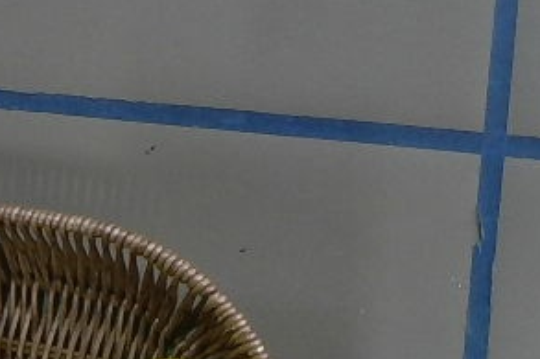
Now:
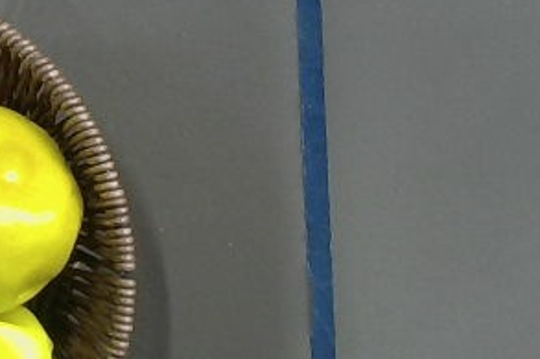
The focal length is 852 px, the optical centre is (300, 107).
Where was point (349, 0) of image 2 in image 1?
[516, 306]
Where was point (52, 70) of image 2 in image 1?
[259, 346]
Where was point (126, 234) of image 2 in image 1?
out of view
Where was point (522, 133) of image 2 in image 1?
out of view
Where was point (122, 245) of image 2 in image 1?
out of view
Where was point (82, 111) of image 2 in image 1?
out of view
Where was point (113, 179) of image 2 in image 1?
out of view
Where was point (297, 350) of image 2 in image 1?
out of view
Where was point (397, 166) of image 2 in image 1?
out of view
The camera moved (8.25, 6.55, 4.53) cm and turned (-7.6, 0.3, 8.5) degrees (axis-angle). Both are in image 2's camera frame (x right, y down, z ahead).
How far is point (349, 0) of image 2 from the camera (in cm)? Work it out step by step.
In image 1: (516, 306)
Lens distortion: small
With the camera's turn undone = (516, 306) rotated by (7.6, -0.3, -8.5) degrees = (525, 157)
Disparity in x = 525 - 349 = 176 px
Pixels from centre = 525 - 300 = 225 px
Depth = (focal length · move right - pixels from centre · move ahead) / disparity = (852 · 8.25 - 225 · 4.53) / 176 = (7029 - 1019.25) / 176 = 6009.75 / 176 = 34.1 cm
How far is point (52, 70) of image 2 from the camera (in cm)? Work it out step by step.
In image 1: (259, 346)
Lens distortion: small
With the camera's turn undone = (259, 346) rotated by (7.6, -0.3, -8.5) degrees = (282, 232)
Disparity in x = 282 - 52 = 230 px
Pixels from centre = 282 - 300 = -18 px
Depth = (focal length · move right - pixels from centre · move ahead) / disparity = (852 · 8.25 - (-18) · 4.53) / 230 = (7029 - (-81.54)) / 230 = 7110.54 / 230 = 30.9 cm
